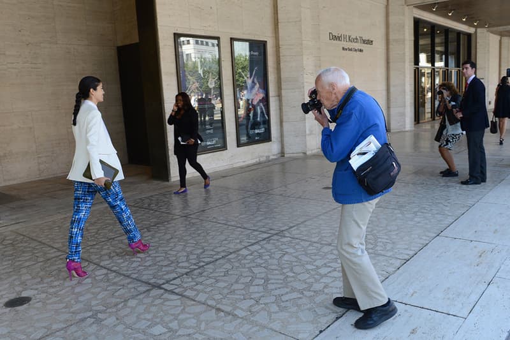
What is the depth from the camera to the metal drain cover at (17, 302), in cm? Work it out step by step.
Opposite edges: (3, 304), (31, 299)
Physical size across the view: about 24.8 cm
Size in pixels = sqrt((31 - 3)^2 + (304 - 299)^2) = 28 px
Focal length: about 450 px
Distance from the camera = focal length * physical size / size in pixels = 450 * 24.8 / 28 = 398.6 cm
